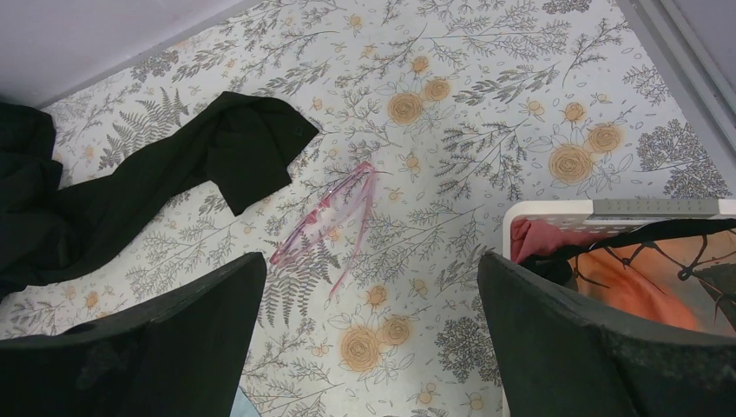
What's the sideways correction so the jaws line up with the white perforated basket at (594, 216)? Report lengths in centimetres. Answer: 16.7cm to the right.
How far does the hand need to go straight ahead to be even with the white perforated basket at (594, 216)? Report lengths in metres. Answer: 0.095m.
